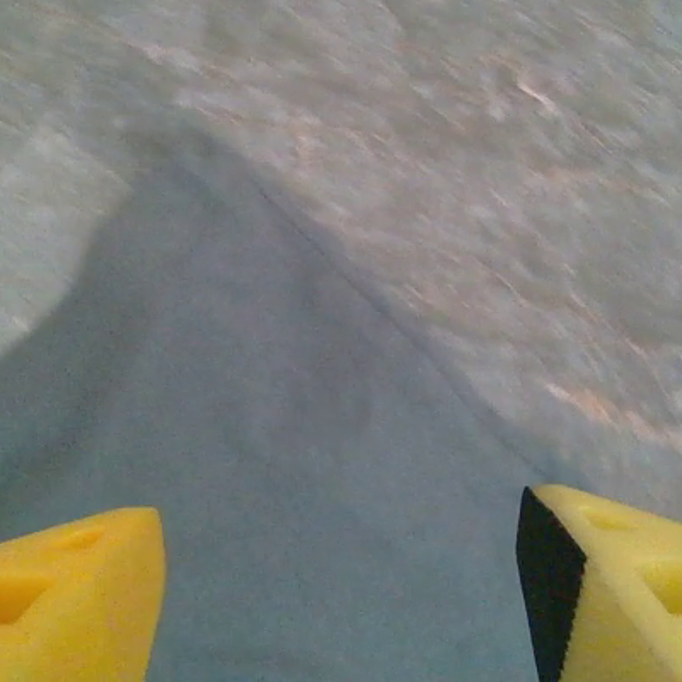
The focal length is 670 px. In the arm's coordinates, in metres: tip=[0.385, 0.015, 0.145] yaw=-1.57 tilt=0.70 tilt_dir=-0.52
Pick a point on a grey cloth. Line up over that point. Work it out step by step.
Grey cloth: pixel (220, 379)
Going straight down, the gripper lands at: (186, 436)
Gap right in the picture ~ 0.011 m
Gap up in the picture ~ 0.018 m
Picture right, in the arm's axes = (cos(yaw), sin(yaw)) = (cos(-1.57), sin(-1.57)) = (0.001, -1.000)
Picture up, in the arm's axes = (-sin(yaw), cos(yaw)) = (1.000, 0.001)
Move = gap right * picture right + gap up * picture up = 0.011 * (0.001, -1.000) + 0.018 * (1.000, 0.001) = (0.018, -0.011) m
New position = tip + move = (0.385, 0.015) + (0.018, -0.011) = (0.403, 0.004) m
Length of the move = sqrt(0.018**2 + (-0.011)**2) = 0.021 m
Lined up before the move (within 0.02 m)? 0.021 >= 0.02, so no
